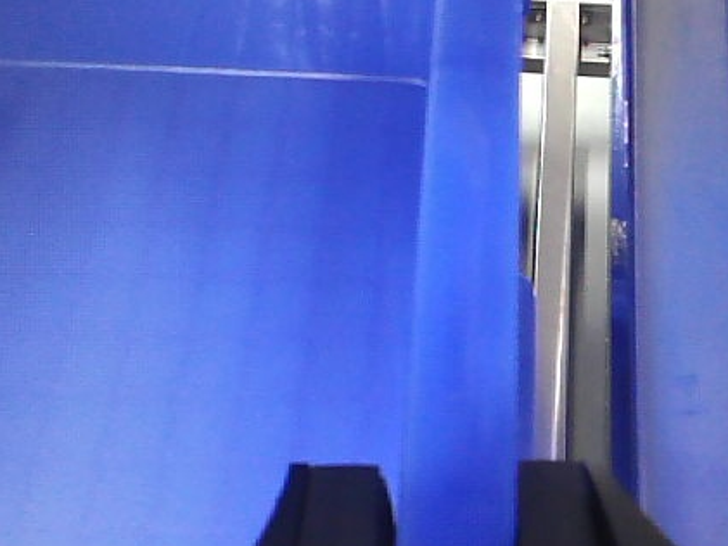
What's the camera depth reading for the surface at column 505, row 275?
Answer:
5.1 inches
What's the distance to the surface at column 28, row 19 from the camera position?
Answer:
13.4 inches
Depth to the surface at column 251, row 12, please.
Answer:
12.6 inches
Distance, the surface at column 28, row 19 to the surface at column 505, row 275?
Answer:
10.9 inches
